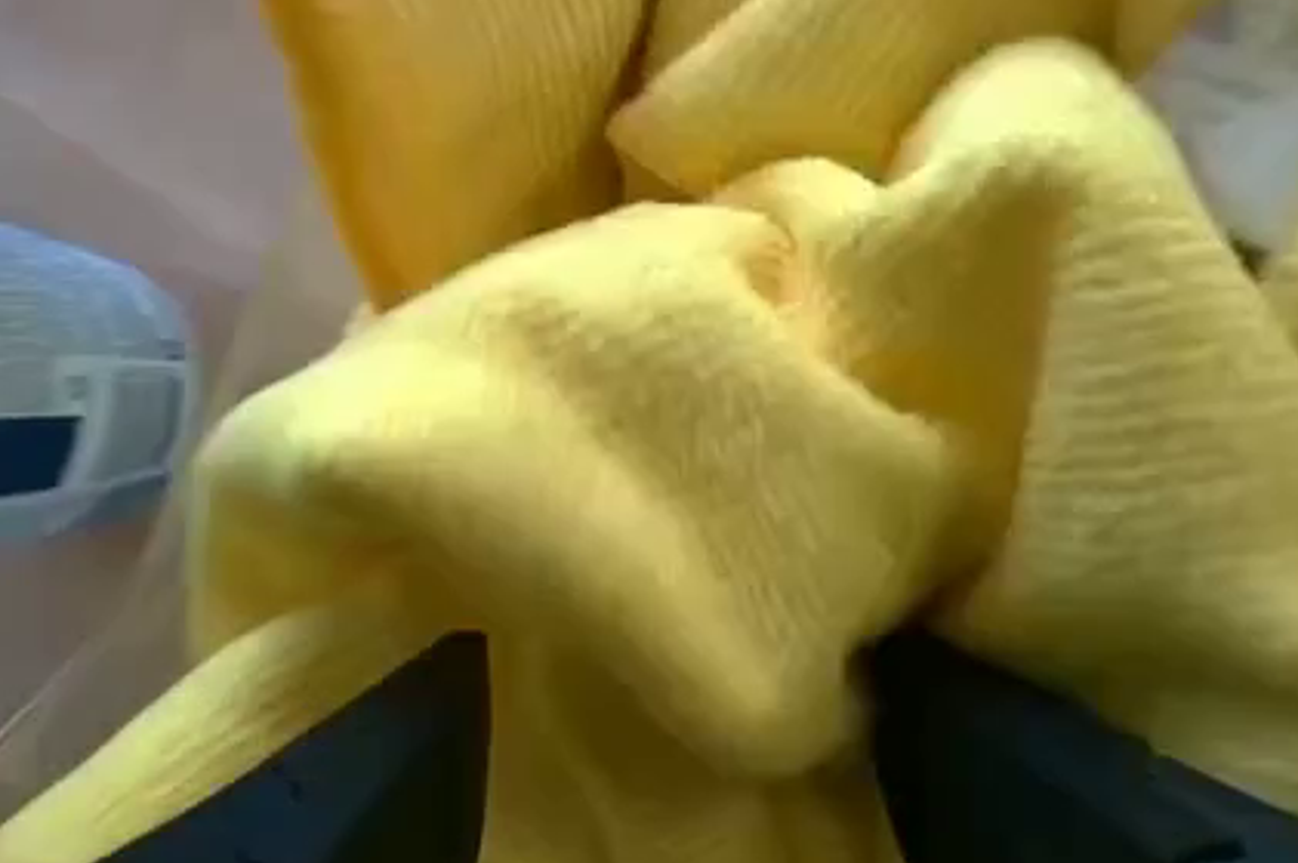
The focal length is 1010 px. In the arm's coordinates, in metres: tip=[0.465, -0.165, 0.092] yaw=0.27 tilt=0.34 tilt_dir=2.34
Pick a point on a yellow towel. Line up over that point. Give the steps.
Yellow towel: pixel (679, 639)
Where the gripper would land: (695, 673)
Error right in the picture ≈ 0.000 m
Error up in the picture ≈ 0.007 m
Picture right, in the arm's axes = (cos(yaw), sin(yaw)) = (cos(0.27), sin(0.27)) = (0.964, 0.267)
Picture up, in the arm's axes = (-sin(yaw), cos(yaw)) = (-0.267, 0.964)
Move = error right · picture right + error up · picture up = 0.000 · (0.964, 0.267) + 0.007 · (-0.267, 0.964) = (-0.002, 0.007) m
New position = tip + move = (0.465, -0.165) + (-0.002, 0.007) = (0.463, -0.158) m
Length of the move = √((-0.002)² + 0.007²) = 0.007 m
Lined up before the move (within 0.02 m)? 0.007 < 0.02, so yes
